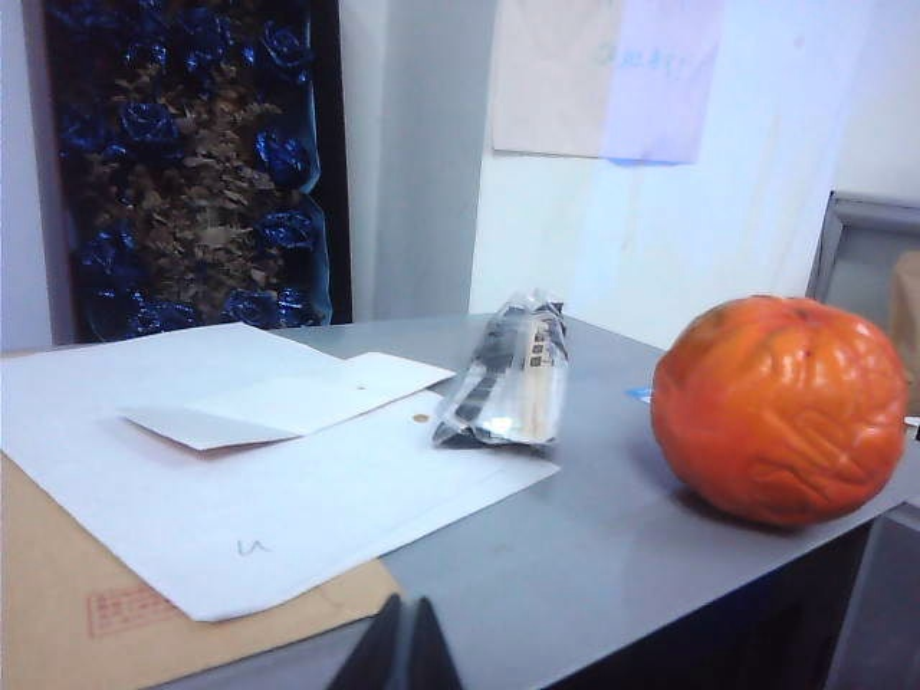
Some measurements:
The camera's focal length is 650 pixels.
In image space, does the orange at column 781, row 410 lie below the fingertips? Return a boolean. false
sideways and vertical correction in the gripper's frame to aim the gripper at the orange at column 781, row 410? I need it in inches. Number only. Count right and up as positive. [3.8, -1.1]
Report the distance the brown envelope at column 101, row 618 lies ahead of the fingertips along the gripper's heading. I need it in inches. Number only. 1.2
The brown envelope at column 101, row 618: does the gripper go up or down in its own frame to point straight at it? down
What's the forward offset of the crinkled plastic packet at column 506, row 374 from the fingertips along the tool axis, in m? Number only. 0.197
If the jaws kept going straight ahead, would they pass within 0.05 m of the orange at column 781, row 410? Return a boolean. false
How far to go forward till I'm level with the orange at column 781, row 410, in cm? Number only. 9.1
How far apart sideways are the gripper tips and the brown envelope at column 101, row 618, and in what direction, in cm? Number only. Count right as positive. -7.2
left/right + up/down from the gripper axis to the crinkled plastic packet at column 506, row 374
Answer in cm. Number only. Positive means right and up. [2.4, -8.1]
